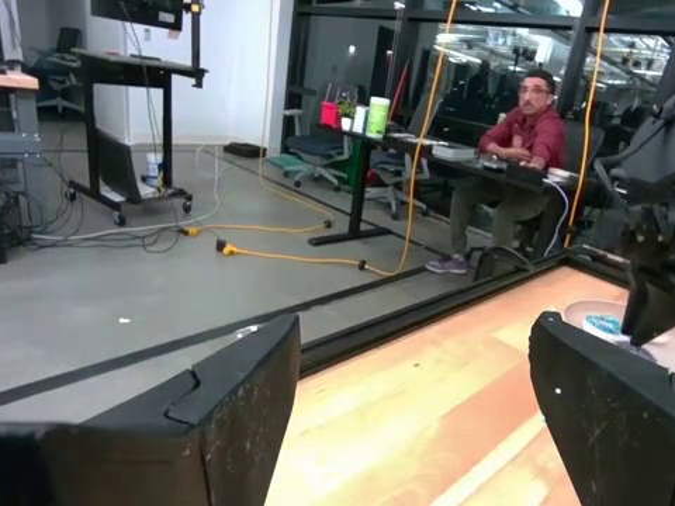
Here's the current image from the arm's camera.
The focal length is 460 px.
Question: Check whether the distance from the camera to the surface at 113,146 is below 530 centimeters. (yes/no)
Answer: Yes.

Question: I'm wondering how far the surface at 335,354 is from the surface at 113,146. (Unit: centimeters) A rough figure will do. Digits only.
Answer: 260

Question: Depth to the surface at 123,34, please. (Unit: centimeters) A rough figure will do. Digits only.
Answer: 340

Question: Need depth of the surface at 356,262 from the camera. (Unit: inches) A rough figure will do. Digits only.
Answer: 105

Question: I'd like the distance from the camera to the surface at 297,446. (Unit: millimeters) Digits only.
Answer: 315

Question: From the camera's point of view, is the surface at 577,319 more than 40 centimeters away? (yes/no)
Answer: Yes.

